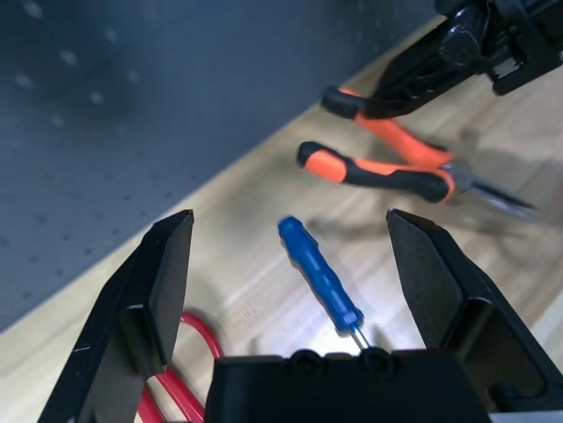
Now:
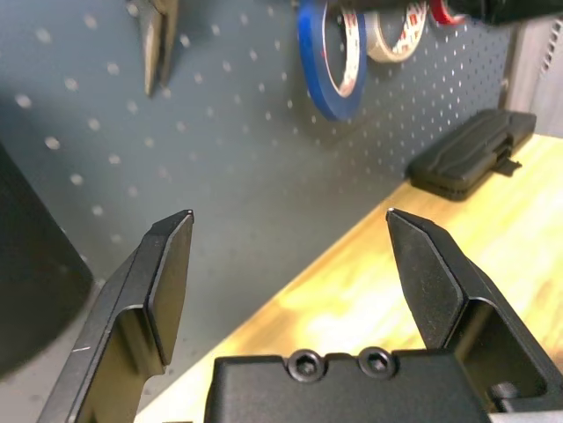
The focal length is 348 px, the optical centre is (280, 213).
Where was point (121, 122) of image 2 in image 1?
out of view
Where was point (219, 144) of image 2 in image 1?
out of view
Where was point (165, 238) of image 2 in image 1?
on the gripper
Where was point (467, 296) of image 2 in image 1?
on the gripper
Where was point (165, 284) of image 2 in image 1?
on the gripper
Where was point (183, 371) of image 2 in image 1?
[184, 197]
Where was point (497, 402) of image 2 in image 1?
on the gripper
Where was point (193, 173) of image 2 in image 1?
out of view
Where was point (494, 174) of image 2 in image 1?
out of view
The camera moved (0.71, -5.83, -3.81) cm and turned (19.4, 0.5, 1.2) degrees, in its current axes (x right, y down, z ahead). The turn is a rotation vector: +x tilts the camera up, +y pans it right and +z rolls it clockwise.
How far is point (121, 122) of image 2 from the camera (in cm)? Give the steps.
Match in image 1: out of view, so can't triangulate
Depth: about 20.1 cm
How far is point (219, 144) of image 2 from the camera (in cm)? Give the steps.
Match in image 1: out of view, so can't triangulate
Depth: about 25.4 cm
